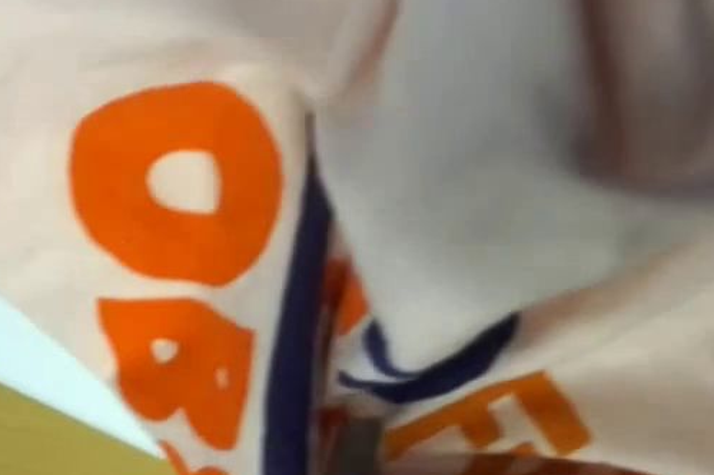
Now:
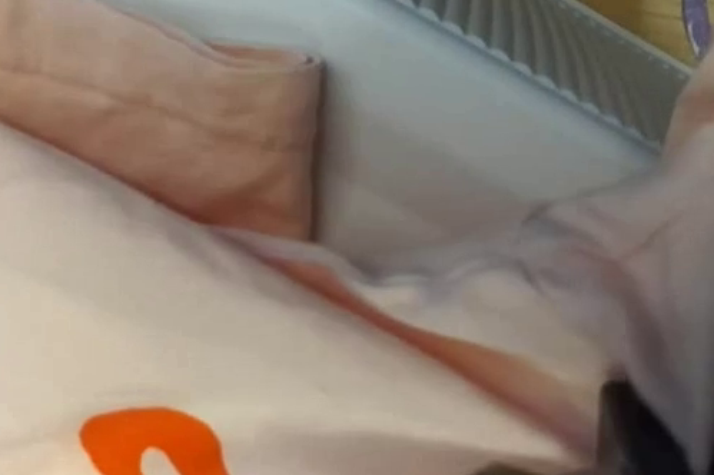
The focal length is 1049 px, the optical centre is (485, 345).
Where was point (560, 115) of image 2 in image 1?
out of view
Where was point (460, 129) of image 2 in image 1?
out of view
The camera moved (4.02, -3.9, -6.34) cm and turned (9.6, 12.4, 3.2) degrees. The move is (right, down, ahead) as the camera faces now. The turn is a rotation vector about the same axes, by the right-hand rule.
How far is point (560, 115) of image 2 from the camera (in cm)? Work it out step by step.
In image 1: out of view, so can't triangulate
Depth ≈ 23.8 cm
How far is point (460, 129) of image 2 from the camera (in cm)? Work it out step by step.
In image 1: out of view, so can't triangulate
Depth ≈ 23.9 cm
